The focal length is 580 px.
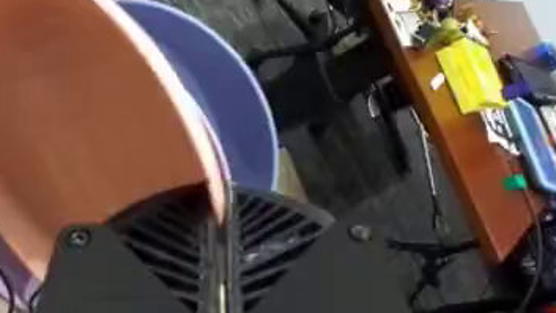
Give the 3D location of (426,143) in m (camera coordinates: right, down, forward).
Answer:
(0.760, -0.066, 3.100)

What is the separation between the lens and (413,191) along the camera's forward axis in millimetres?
2825

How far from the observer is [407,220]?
8.777 feet

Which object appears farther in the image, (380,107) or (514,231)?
(380,107)

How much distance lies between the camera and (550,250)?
3.25 meters

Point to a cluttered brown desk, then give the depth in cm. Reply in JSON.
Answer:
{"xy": [462, 156], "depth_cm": 130.5}

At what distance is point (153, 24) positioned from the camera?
300 millimetres

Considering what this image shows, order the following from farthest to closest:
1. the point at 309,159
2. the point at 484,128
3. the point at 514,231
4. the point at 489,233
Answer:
1. the point at 309,159
2. the point at 484,128
3. the point at 514,231
4. the point at 489,233

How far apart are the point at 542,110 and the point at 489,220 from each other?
32.85 inches

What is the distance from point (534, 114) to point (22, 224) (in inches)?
68.20

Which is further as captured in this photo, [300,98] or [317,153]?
[317,153]

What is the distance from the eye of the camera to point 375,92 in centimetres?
283.4

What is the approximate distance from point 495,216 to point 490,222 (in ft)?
0.12

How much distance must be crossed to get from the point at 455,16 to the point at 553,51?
0.83m

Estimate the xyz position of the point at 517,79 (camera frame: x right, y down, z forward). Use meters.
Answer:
(0.728, -0.238, 1.857)

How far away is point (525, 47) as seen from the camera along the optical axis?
219.2 centimetres

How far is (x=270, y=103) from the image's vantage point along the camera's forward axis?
5.111 feet

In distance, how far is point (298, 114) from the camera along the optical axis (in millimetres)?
1531
